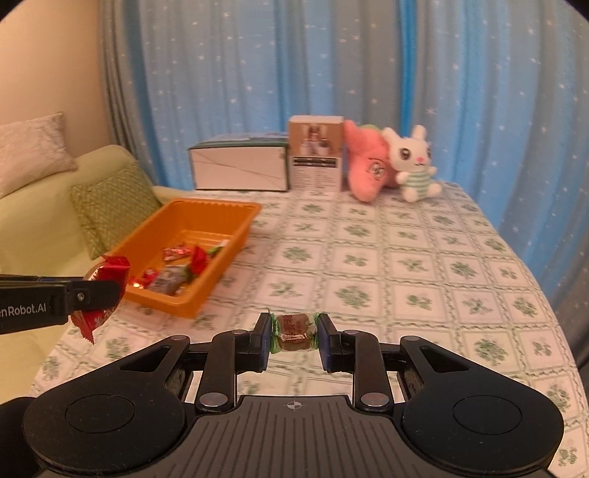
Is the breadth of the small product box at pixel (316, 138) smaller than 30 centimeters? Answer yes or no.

Yes.

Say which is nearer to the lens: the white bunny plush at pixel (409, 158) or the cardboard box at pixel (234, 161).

The white bunny plush.

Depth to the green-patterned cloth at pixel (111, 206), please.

105.0 centimeters.

